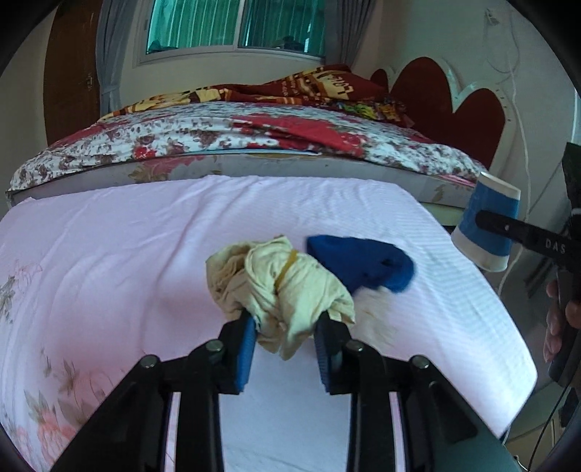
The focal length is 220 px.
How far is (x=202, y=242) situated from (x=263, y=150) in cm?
28.4

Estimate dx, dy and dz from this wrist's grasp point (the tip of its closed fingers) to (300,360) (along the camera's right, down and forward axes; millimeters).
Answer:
(14, 60, 40)

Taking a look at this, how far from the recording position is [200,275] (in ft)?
0.742

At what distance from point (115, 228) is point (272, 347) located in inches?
11.86

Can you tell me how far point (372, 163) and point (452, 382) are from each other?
19.88 inches

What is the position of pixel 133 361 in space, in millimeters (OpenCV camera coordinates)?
(-129, 98, 142)

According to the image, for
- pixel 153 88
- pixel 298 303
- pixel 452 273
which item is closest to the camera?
pixel 298 303

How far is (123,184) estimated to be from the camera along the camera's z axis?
40.7 cm

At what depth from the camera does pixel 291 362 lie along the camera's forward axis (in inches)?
6.61

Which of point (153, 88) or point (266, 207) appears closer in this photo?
point (266, 207)

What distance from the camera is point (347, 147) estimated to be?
1.546ft

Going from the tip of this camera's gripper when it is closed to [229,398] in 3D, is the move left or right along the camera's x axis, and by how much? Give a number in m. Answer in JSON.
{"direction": "left", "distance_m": 0.041}

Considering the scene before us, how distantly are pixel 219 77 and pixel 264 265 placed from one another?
6.236 feet

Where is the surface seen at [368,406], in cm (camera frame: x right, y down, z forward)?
(2.4, 4.5, 4.7)

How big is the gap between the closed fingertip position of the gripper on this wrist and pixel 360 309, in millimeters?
91

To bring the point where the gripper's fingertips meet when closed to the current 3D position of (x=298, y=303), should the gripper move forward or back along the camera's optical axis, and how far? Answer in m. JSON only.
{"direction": "back", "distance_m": 0.034}

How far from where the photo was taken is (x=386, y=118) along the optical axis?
108.2cm

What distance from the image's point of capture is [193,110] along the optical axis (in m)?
0.636

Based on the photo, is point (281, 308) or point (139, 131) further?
point (139, 131)

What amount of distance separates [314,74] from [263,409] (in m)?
1.739

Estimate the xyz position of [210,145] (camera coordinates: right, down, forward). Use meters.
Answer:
(-0.156, -0.217, 0.420)

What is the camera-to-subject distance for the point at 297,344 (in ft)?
0.320

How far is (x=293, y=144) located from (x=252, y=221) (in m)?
0.256

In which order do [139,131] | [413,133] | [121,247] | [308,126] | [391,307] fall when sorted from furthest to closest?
[413,133], [308,126], [139,131], [121,247], [391,307]

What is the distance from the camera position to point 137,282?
204 mm

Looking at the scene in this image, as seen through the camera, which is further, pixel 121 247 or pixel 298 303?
pixel 121 247

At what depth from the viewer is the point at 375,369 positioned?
6.3cm
